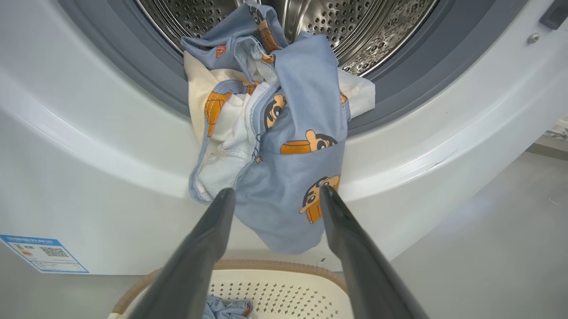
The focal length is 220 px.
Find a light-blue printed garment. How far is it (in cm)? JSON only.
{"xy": [284, 146], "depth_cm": 16.5}
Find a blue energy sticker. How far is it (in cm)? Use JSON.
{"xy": [41, 252], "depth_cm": 25.2}
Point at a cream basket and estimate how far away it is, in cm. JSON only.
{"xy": [275, 266], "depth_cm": 28.8}
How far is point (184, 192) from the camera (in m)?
0.216
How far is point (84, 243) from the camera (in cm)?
24.8
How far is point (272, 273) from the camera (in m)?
0.290
